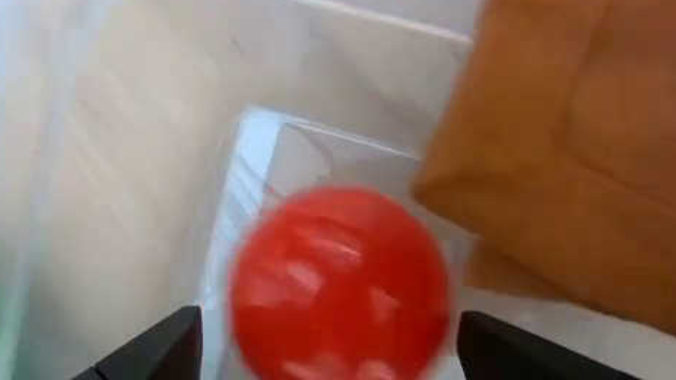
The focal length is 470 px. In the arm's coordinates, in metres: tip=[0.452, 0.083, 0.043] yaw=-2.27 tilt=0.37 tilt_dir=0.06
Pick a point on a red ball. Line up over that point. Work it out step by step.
Red ball: at (339, 276)
Where the gripper would land: (332, 331)
Offset right in the picture ≈ 0.004 m
Offset up in the picture ≈ 0.016 m
Picture right, in the arm's axes = (cos(yaw), sin(yaw)) = (cos(-2.27), sin(-2.27)) = (-0.644, -0.765)
Picture up, in the arm's axes = (-sin(yaw), cos(yaw)) = (0.765, -0.644)
Move = offset right · picture right + offset up · picture up = 0.004 · (-0.644, -0.765) + 0.016 · (0.765, -0.644) = (0.010, -0.013) m
Goal = tip + move = (0.452, 0.083) + (0.010, -0.013) = (0.462, 0.070) m
Length of the move = √(0.010² + (-0.013)²) = 0.016 m
Lined up already (within 0.02 m)? 0.016 < 0.02, so yes
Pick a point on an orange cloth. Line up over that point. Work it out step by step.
Orange cloth: at (589, 167)
Where the gripper would land: (332, 331)
Offset right in the picture ≈ 0.038 m
Offset up in the picture ≈ 0.034 m
Picture right, in the arm's axes = (cos(yaw), sin(yaw)) = (cos(-2.27), sin(-2.27)) = (-0.644, -0.765)
Picture up, in the arm's axes = (-sin(yaw), cos(yaw)) = (0.765, -0.644)
Move = offset right · picture right + offset up · picture up = 0.038 · (-0.644, -0.765) + 0.034 · (0.765, -0.644) = (0.002, -0.051) m
Goal = tip + move = (0.452, 0.083) + (0.002, -0.051) = (0.454, 0.032) m
Length of the move = √(0.002² + (-0.051)²) = 0.051 m
Lined up already (within 0.02 m)? 0.051 ≥ 0.02, so no
